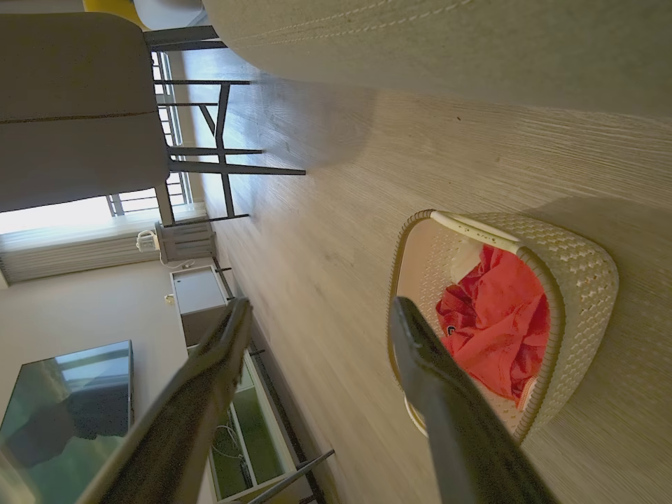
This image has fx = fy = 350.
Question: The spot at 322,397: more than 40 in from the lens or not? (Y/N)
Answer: Y.

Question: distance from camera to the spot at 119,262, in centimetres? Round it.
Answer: About 328 cm.

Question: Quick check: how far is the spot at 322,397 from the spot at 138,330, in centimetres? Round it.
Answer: About 191 cm.

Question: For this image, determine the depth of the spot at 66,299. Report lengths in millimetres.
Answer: About 2932 mm.

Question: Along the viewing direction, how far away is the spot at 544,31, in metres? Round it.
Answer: About 0.13 m.

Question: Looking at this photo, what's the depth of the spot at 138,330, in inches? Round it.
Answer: About 105 in.

